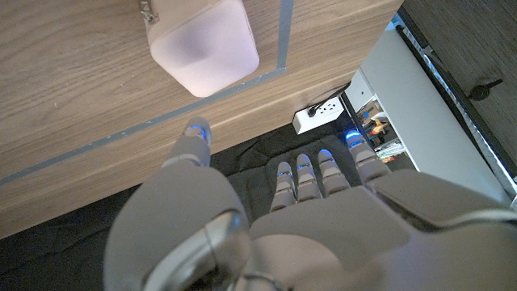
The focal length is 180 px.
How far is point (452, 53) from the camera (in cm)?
125.1
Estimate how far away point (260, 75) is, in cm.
32.9
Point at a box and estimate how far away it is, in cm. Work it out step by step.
Position in the image: (205, 44)
Endpoints: (151, 53), (250, 32)
Span in pixels = √((250 - 151)² + (53 - 32)²) = 101 px
Physical span ≈ 9.7 cm
Depth = focal length · physical span / span in pixels = 180 · 9.7 / 101 = 17.3 cm
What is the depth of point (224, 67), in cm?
20.8
